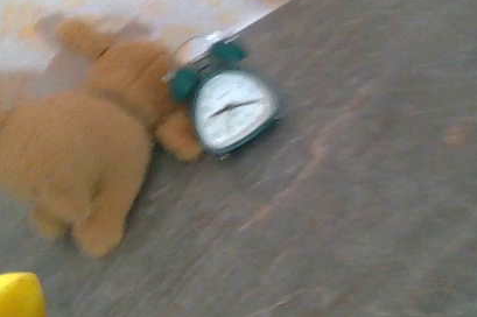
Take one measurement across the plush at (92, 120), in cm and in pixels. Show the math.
Actual size ≈ 21.3 cm
Opposite edges: (14, 196), (167, 50)
Size in the image = √((167 - 14)² + (196 - 50)²) = 211 px
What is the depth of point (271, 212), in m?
0.383
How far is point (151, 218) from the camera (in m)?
0.445
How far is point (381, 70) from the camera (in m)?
0.443
